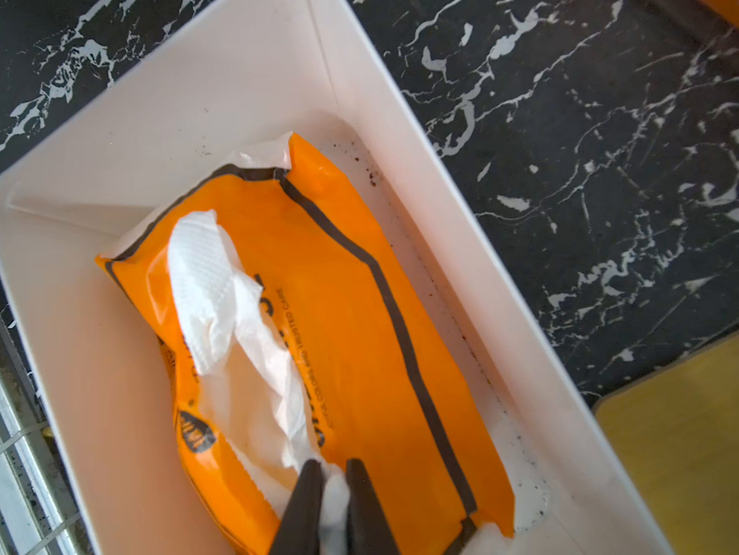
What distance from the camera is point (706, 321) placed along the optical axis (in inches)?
6.47

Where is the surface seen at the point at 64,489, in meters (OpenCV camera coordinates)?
(-0.197, 0.128, 0.192)

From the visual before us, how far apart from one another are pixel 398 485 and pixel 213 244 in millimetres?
85

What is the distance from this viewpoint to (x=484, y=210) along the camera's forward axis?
17.6 cm

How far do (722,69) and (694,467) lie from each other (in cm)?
16.6

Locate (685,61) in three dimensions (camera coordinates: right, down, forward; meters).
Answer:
(0.145, -0.093, 0.174)

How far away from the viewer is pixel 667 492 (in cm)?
15.9

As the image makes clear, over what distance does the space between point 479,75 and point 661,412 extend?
0.170 meters

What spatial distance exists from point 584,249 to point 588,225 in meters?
0.011

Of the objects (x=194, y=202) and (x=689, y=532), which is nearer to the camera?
(x=194, y=202)

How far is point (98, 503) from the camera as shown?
0.296 feet

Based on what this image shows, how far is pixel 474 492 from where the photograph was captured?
10.7 cm

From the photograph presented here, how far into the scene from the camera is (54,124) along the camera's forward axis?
20.6 centimetres

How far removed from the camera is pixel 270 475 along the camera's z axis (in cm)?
8.7

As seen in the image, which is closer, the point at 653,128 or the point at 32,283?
the point at 32,283

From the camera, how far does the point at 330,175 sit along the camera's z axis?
123 millimetres

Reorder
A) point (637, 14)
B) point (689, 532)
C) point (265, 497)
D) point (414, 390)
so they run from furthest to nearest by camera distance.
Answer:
point (637, 14), point (689, 532), point (414, 390), point (265, 497)
